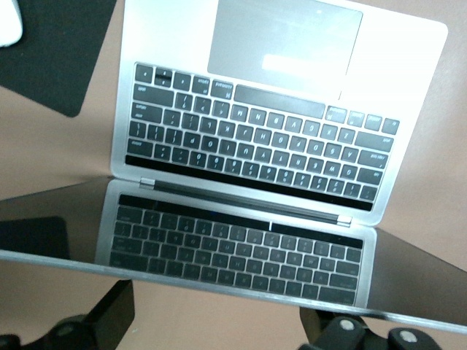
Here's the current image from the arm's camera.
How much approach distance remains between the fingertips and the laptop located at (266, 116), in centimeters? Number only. 13.2
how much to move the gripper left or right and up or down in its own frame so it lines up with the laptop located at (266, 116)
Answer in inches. 1.6 right, 4.5 up
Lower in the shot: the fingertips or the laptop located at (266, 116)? the fingertips
